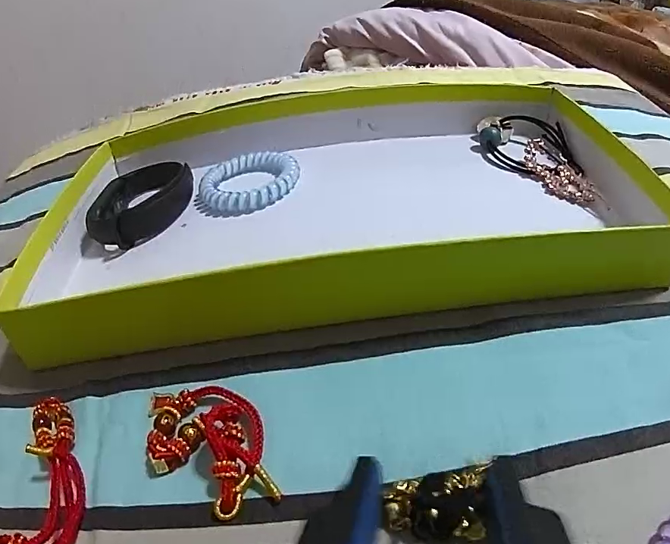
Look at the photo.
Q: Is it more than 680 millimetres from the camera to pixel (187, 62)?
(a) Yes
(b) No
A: (a)
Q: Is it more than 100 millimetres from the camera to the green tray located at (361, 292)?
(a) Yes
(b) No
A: (a)
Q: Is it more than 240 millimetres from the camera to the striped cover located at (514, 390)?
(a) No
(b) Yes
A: (a)
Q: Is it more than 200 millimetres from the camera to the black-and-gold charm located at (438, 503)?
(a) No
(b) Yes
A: (a)
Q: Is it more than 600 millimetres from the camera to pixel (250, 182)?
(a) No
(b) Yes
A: (a)
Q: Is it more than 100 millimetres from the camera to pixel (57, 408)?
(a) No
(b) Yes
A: (b)
